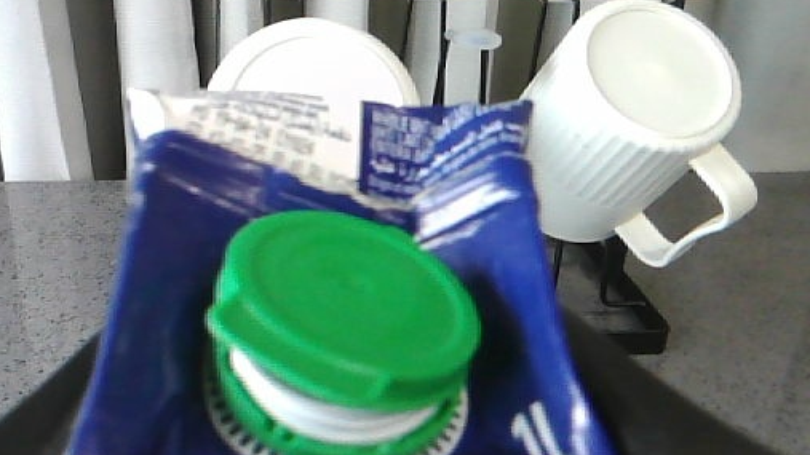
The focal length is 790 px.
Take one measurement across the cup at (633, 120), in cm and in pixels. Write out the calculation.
Real size: about 12.6 cm
Endpoints: (615, 0), (655, 265)
Size in pixels = sqrt((655 - 615)^2 + (265 - 0)^2) = 268 px
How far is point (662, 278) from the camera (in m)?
0.46
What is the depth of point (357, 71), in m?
0.31
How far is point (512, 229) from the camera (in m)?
0.11
